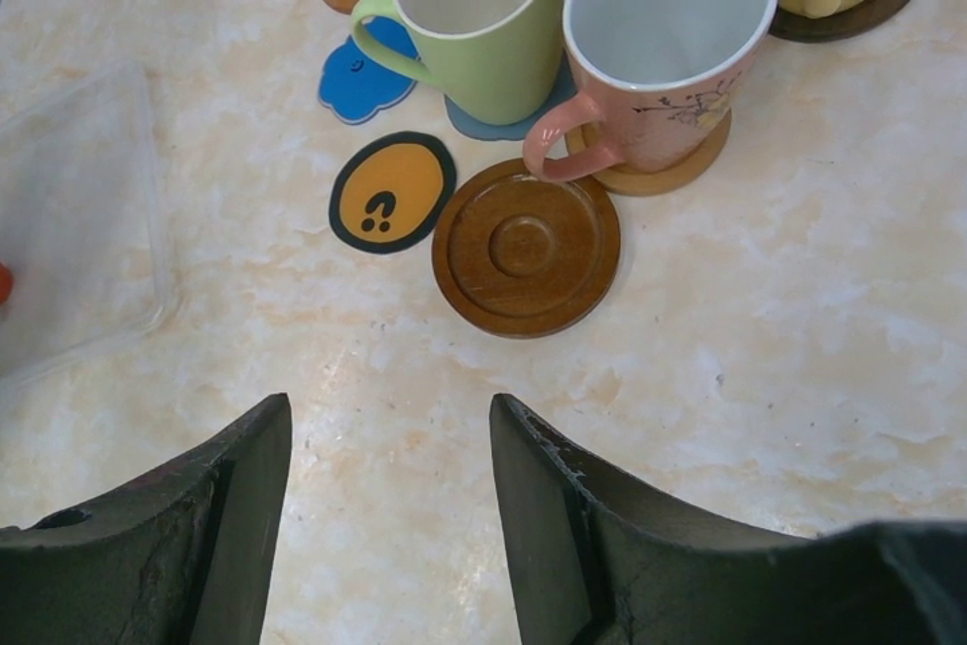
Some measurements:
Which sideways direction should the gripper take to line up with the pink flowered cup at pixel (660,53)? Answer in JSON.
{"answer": "right"}
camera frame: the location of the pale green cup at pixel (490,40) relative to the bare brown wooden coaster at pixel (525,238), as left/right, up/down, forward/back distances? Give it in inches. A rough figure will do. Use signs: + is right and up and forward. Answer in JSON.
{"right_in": -1, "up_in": 3, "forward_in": -3}
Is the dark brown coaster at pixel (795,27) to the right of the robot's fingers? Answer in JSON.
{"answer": true}
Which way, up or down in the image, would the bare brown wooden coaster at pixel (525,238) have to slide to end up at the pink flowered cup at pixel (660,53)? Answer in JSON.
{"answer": "up"}
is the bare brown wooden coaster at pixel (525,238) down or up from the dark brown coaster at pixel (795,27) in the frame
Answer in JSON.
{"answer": "down"}
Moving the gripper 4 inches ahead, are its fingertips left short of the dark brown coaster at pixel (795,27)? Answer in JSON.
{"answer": true}
